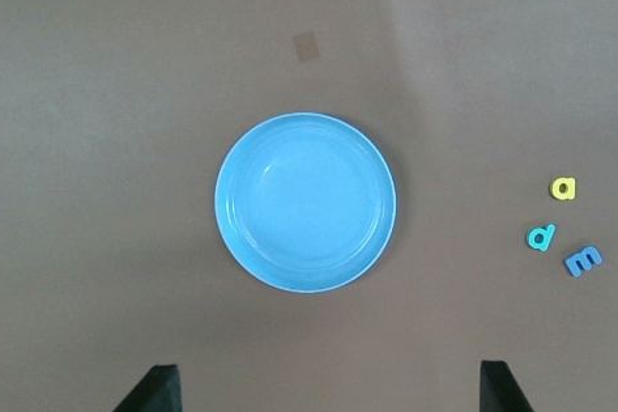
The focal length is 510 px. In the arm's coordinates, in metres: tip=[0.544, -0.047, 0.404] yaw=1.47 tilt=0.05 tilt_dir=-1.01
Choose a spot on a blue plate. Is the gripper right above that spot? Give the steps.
Blue plate: at (306, 202)
Going straight down, the gripper lands at: (368, 194)
Gap right in the image ≈ -0.071 m
Gap up in the image ≈ -0.008 m
Image right, in the arm's axes = (cos(yaw), sin(yaw)) = (cos(1.47), sin(1.47)) = (0.101, 0.995)
Image up, in the arm's axes = (-sin(yaw), cos(yaw)) = (-0.995, 0.101)
Move = gap right * image right + gap up * image up = -0.071 * (0.101, 0.995) + (-0.008) * (-0.995, 0.101) = (0.001, -0.071) m
Goal = tip + move = (0.544, -0.047) + (0.001, -0.071) = (0.545, -0.118) m
Length of the move = sqrt(0.001^2 + (-0.071)^2) = 0.071 m
Lined up (within 0.02 m)? 0.071 >= 0.02, so no
